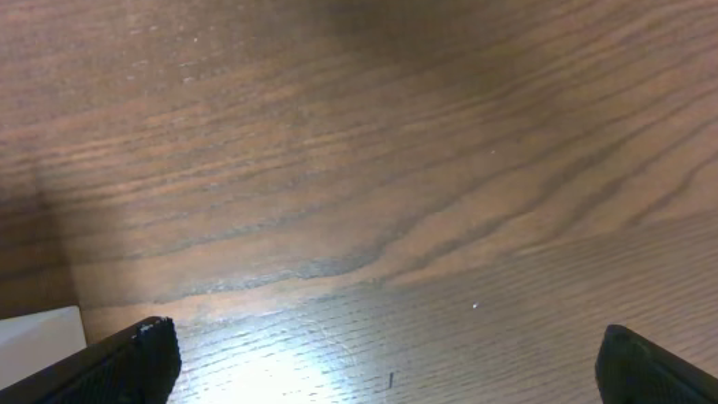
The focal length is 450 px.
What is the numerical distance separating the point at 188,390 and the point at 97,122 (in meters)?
0.15

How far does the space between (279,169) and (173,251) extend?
2.82 inches

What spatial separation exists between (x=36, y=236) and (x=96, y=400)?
0.21 m

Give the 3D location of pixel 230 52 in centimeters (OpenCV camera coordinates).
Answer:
(-6.8, -7.9, 23.7)

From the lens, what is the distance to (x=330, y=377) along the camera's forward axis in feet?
0.82

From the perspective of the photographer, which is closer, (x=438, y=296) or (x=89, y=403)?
(x=89, y=403)

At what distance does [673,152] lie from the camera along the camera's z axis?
249 mm

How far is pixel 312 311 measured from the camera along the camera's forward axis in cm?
24.7

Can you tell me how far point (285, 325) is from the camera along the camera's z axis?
24.7 centimetres

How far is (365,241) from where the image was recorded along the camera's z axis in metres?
0.25

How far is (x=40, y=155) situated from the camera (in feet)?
0.78

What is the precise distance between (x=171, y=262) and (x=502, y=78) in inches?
8.14

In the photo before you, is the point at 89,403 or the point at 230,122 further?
the point at 230,122

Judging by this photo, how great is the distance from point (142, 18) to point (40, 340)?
17.6cm

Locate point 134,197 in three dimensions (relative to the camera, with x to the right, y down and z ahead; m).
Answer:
(-0.118, -0.002, 0.240)

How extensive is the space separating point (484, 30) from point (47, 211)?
0.25 metres

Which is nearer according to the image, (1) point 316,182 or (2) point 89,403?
(2) point 89,403

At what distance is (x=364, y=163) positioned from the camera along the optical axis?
0.798 feet

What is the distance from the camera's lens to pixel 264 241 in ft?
0.80

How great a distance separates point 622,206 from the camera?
0.818 ft

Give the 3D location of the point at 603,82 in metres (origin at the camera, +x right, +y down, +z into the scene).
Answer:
(0.141, -0.068, 0.245)
